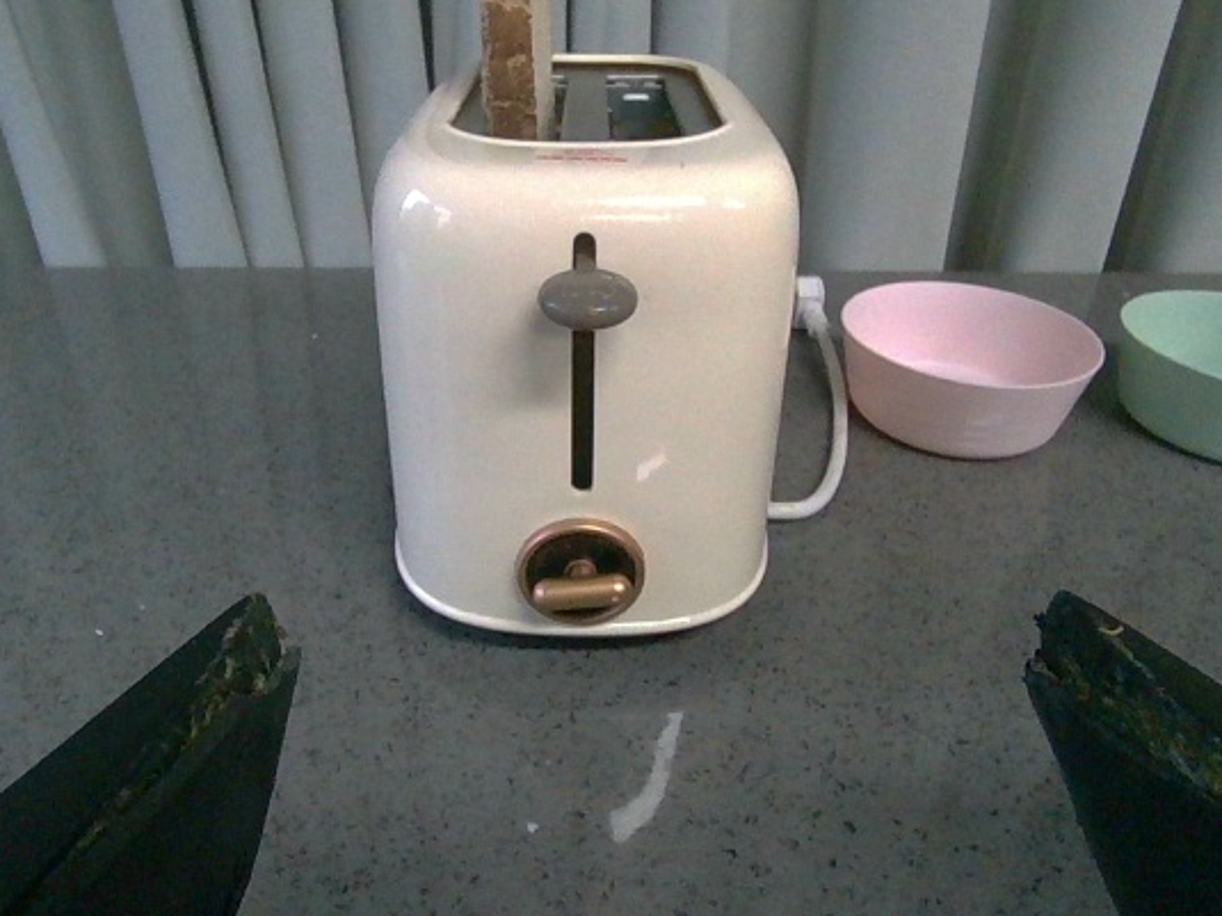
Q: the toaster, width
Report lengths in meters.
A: 0.118 m
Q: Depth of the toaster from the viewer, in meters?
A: 0.218 m
